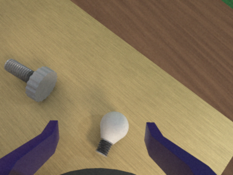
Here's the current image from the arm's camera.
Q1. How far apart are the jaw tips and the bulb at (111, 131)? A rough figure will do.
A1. About 3cm.

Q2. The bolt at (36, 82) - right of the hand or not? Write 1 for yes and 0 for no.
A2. 0

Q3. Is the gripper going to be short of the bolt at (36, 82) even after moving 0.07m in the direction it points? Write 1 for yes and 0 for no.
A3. 0

